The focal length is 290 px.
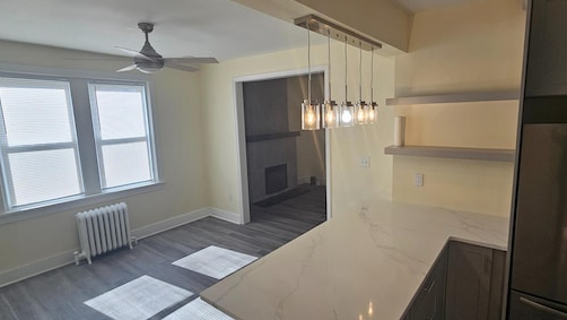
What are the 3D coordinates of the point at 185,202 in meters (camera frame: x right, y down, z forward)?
(-1.64, 0.73, 5.09)

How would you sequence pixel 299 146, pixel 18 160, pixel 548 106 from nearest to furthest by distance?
pixel 548 106 → pixel 18 160 → pixel 299 146

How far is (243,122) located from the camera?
480cm

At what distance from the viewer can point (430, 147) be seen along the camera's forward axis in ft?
8.38

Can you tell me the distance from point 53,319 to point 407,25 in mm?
4100

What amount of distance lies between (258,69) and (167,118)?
65.6 inches

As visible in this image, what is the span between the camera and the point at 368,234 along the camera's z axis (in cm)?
209

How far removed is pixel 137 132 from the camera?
4.51 meters

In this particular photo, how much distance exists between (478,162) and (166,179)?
4.27 m

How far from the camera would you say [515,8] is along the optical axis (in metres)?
2.12

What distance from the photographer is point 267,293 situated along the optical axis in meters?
1.46

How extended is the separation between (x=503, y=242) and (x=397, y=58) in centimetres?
178

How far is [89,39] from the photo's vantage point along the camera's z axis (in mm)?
3251

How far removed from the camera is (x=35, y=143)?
11.8 ft

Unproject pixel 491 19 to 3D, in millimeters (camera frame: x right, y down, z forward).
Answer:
(1629, -1091, 2221)

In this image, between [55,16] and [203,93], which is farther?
[203,93]

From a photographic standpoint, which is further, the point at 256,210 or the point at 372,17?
the point at 256,210

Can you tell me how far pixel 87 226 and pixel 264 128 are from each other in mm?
3451

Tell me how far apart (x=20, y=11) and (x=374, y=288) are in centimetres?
325

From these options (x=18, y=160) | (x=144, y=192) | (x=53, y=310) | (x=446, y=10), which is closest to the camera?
(x=446, y=10)

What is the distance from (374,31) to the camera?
6.84 ft

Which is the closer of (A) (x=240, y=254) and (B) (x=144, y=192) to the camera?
(A) (x=240, y=254)

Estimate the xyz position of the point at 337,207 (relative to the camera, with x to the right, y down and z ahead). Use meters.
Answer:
(0.69, 0.60, 3.67)
